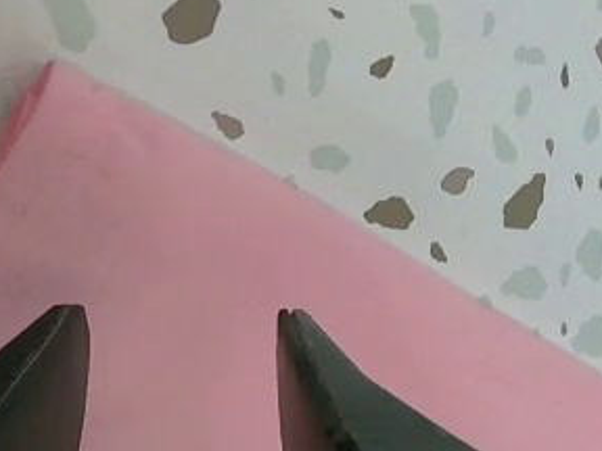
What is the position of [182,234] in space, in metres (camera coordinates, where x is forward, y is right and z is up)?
(0.234, -0.034, -0.003)

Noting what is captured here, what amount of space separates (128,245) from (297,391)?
12.6cm

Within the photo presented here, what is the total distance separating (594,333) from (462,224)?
0.254 ft

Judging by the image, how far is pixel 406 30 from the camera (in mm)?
268

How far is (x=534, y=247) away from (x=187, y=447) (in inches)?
5.67

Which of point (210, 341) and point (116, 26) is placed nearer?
point (116, 26)

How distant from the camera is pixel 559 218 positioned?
0.307 m

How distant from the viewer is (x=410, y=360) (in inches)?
10.92

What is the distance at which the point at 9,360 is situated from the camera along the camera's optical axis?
10.9 centimetres

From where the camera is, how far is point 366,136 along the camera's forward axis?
0.263 metres

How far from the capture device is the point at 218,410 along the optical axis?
0.243m

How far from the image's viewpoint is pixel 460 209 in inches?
11.17

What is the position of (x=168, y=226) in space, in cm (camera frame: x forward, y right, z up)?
(23.1, -3.8, 0.0)

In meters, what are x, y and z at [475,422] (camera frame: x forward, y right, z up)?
(0.293, 0.060, -0.069)

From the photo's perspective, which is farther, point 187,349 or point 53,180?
point 187,349

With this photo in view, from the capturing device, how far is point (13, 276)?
211 mm

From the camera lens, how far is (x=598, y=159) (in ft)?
1.034

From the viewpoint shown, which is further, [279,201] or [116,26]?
[279,201]

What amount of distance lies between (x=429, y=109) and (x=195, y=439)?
0.427 feet

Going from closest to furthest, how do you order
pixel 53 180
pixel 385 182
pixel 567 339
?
pixel 53 180
pixel 385 182
pixel 567 339

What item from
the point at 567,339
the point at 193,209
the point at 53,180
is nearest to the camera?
the point at 53,180

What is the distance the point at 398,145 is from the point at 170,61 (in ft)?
0.270

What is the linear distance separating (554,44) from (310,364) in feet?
0.739
